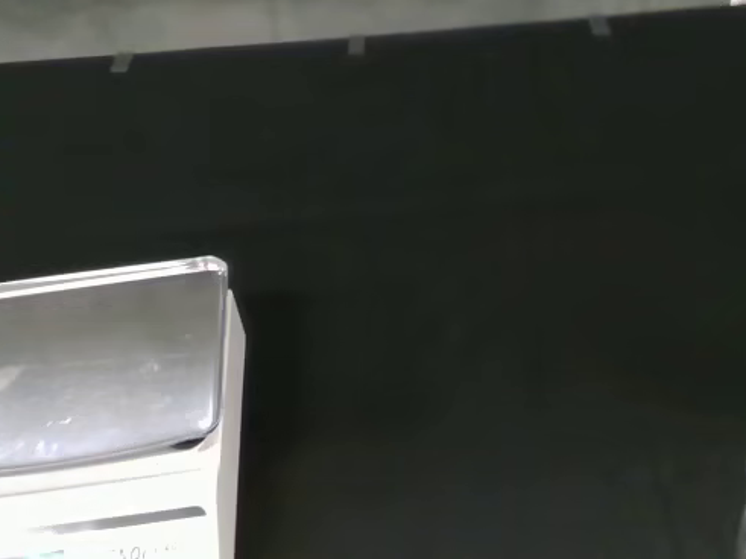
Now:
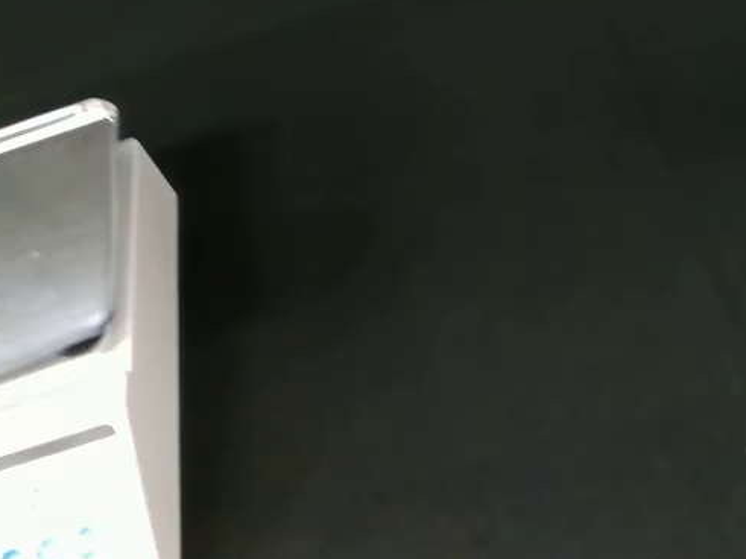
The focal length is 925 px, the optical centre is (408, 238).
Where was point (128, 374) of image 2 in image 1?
[217, 470]
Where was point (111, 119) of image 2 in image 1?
[223, 273]
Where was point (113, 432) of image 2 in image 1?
[203, 512]
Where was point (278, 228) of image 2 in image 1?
[324, 377]
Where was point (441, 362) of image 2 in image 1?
[443, 504]
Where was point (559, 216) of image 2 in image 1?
[543, 409]
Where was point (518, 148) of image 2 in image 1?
[517, 350]
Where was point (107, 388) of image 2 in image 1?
[202, 478]
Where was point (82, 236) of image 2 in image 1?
[195, 358]
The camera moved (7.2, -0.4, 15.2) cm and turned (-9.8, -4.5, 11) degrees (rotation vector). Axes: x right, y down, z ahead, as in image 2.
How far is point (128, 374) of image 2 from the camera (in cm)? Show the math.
Same point in image 1: (217, 470)
Lens distortion: small
Without the rotation = (217, 470) rotated by (9.8, 4.5, -11) degrees = (327, 330)
Shift in x = 327 − 128 = 199 px
Pixels from centre = 327 − 408 = -81 px
Depth = (focal length × move right − pixels from centre × move ahead) ÷ shift = (925 × 7.2 − (-81) × 15.2) ÷ 199 = (6660 − (-1231.2)) ÷ 199 = 7891.2 ÷ 199 = 39.7 cm
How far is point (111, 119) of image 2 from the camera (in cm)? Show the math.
Same point in image 1: (223, 273)
Lens distortion: small
Without the rotation = (223, 273) rotated by (9.8, 4.5, -11) degrees = (291, 143)
Shift in x = 291 − 111 = 180 px
Pixels from centre = 291 − 408 = -117 px
Depth = (focal length × move right − pixels from centre × move ahead) ÷ shift = (925 × 7.2 − (-117) × 15.2) ÷ 180 = (6660 − (-1778.4)) ÷ 180 = 8438.4 ÷ 180 = 46.9 cm
